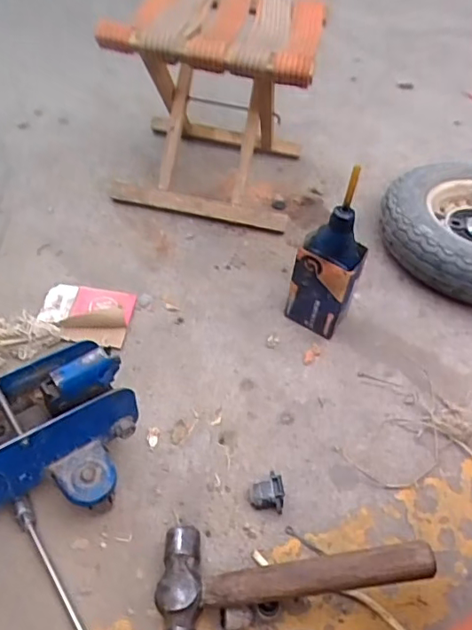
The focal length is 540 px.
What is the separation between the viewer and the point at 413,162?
1131mm

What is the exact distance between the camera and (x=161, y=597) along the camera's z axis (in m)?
0.50

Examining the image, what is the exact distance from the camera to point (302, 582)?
487 millimetres

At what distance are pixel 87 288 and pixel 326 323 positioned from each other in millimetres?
338

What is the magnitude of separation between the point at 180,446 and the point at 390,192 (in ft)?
1.81

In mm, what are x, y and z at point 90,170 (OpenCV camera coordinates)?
(-265, -262, 986)

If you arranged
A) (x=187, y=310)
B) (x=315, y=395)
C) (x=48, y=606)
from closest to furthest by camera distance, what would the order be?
(x=48, y=606) < (x=315, y=395) < (x=187, y=310)

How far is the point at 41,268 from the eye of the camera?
0.81 metres

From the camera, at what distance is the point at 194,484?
23.78 inches

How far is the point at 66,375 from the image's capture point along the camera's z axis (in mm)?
528

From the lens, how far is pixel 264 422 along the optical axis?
663mm

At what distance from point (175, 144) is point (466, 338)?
22.72 inches

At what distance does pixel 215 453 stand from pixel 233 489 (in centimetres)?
4.8

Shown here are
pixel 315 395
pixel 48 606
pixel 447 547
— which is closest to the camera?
pixel 48 606

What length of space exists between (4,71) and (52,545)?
1032 millimetres

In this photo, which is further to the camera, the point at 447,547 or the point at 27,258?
the point at 27,258

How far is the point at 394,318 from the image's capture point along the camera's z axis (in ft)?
2.60

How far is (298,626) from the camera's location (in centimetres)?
51.5

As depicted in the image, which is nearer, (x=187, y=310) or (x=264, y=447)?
(x=264, y=447)

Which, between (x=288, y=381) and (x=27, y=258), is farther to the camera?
(x=27, y=258)

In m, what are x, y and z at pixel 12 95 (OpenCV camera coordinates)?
(-0.466, -0.459, 1.134)

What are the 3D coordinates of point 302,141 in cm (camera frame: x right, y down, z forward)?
(13.5, -35.5, 110.5)

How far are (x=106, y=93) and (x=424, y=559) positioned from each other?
1.10 metres
